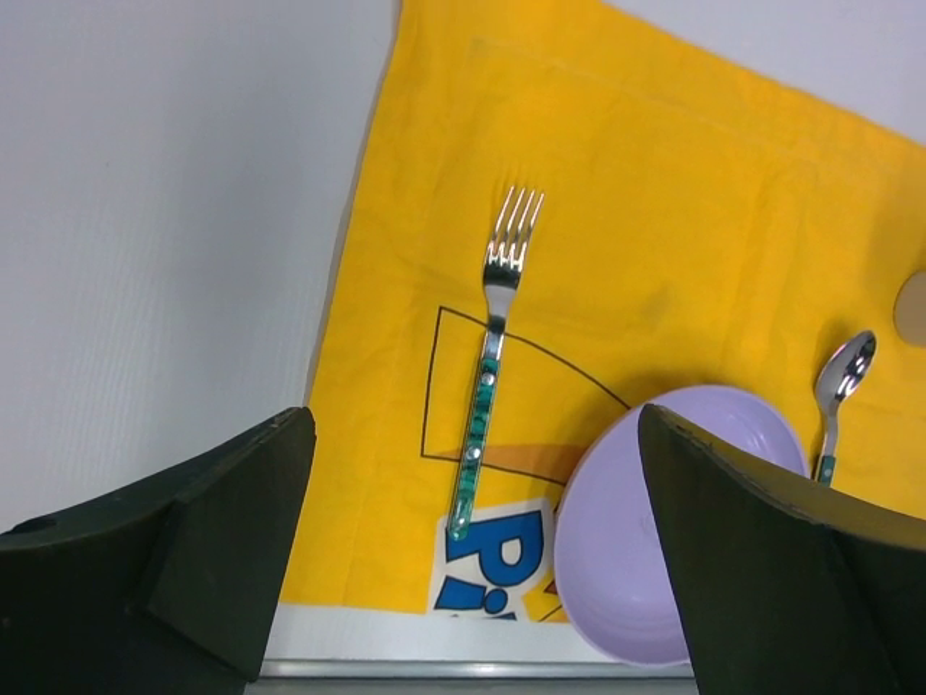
**Question:** Distance the end effector must still advance to draw even with the fork seen at (x=507, y=252)?
1) 17.9 centimeters 2) 11.1 centimeters
**Answer:** 1) 17.9 centimeters

**Question:** How distant is the plate seen at (x=609, y=565) from the gripper fingertips?
1) 17.1 centimeters 2) 28.7 centimeters
**Answer:** 2) 28.7 centimeters

**Question:** left or right to line up w/ the fork seen at (x=507, y=252)?
1) right 2) left
**Answer:** 1) right

